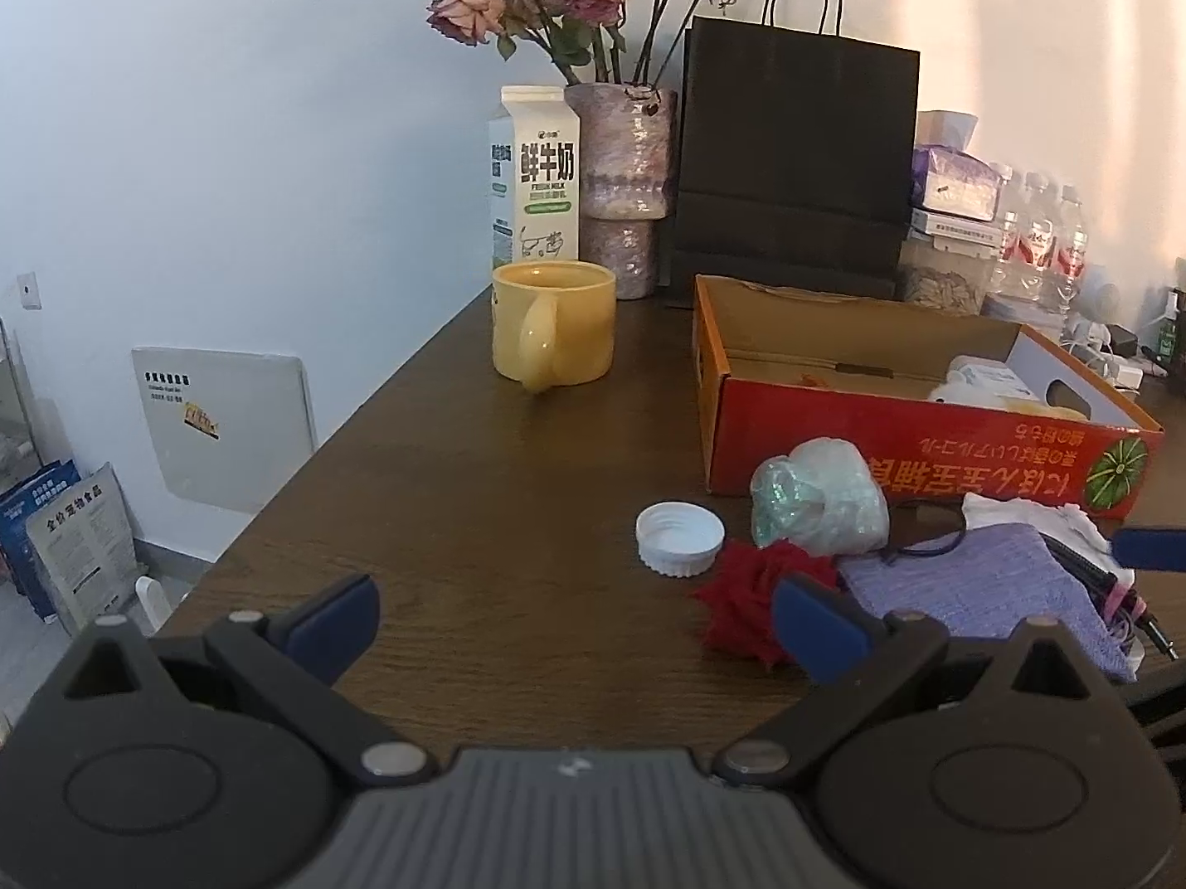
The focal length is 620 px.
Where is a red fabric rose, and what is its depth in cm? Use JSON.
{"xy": [752, 606], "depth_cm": 22.5}
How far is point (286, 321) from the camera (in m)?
0.90
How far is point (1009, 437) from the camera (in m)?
0.29
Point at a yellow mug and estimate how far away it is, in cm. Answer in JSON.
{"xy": [552, 334], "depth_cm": 41.0}
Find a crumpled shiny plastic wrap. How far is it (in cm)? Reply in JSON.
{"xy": [818, 507], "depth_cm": 25.8}
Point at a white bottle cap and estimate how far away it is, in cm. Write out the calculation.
Position in the image: (678, 527)
Opposite edges: (636, 540), (723, 540)
Size in the image = 723 - 636 = 87 px
Real size: about 4.1 cm
Depth = focal length * real size / size in the image = 620 * 4.1 / 87 = 29.2 cm
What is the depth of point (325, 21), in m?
0.68
